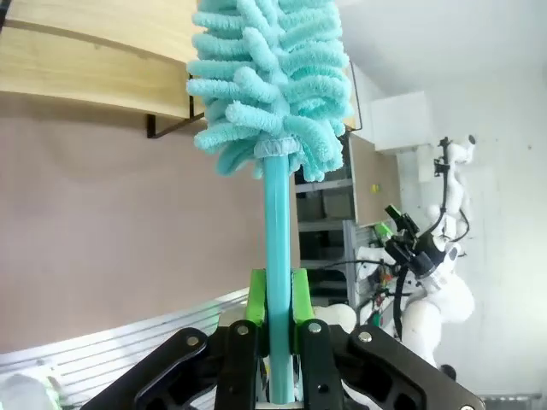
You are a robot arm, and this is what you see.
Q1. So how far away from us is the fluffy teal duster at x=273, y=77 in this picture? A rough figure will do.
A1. ~0.1m

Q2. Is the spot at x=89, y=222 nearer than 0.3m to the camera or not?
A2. no

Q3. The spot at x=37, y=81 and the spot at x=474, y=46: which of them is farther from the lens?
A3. the spot at x=474, y=46

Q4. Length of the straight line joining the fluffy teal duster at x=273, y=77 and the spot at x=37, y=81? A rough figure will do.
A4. ~0.4m

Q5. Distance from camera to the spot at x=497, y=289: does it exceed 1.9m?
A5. yes

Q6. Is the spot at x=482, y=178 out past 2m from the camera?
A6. yes

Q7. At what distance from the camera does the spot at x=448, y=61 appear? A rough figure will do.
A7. ~2.4m

